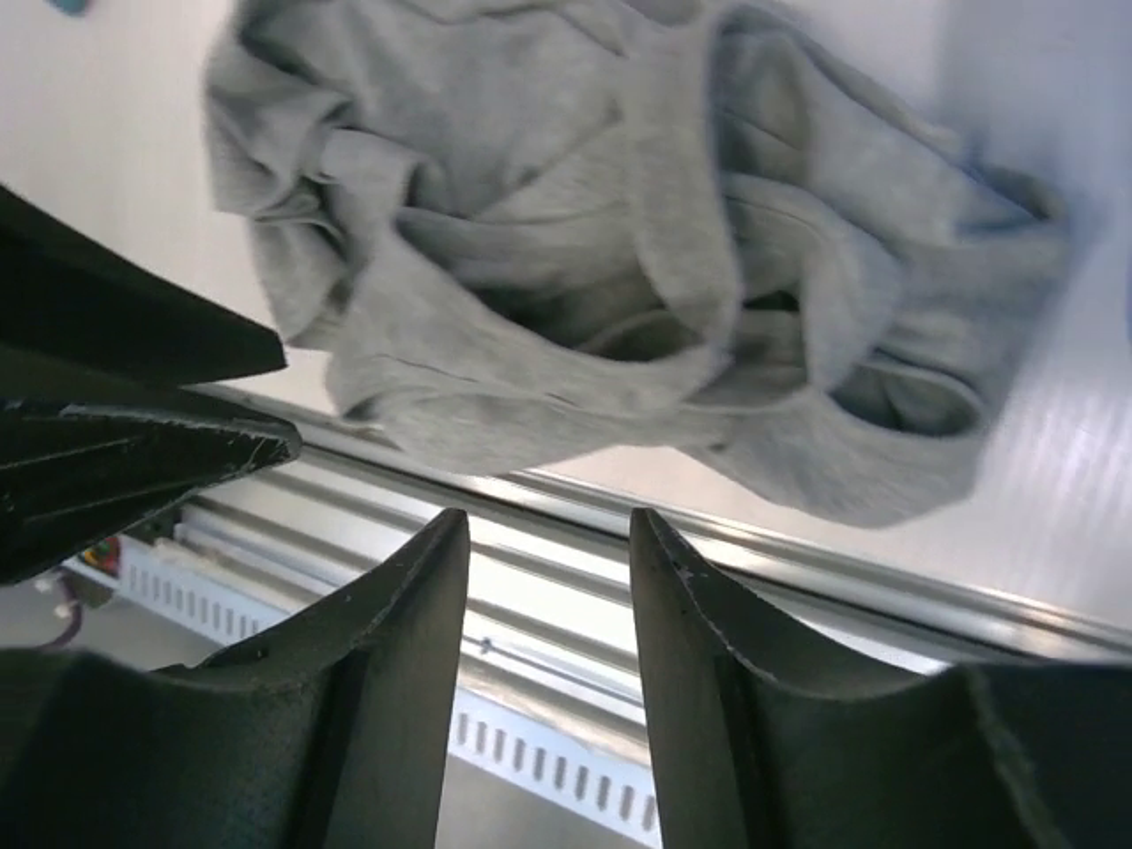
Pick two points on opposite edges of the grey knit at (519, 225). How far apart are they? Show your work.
Physical size ≈ 30.0 cm
Opposite edges: (217, 185), (1048, 297)
Size in the image = √((1048 − 217)² + (297 − 185)²) = 839 px
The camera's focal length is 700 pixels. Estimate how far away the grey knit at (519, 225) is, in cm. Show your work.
Depth = focal length × physical size / size in the image = 700 × 30.0 / 839 = 25.0 cm
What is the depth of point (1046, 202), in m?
0.21
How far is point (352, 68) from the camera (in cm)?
25.9
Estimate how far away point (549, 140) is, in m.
0.24
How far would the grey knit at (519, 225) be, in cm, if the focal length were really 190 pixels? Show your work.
Depth = focal length × physical size / size in the image = 190 × 30.0 / 839 = 6.8 cm
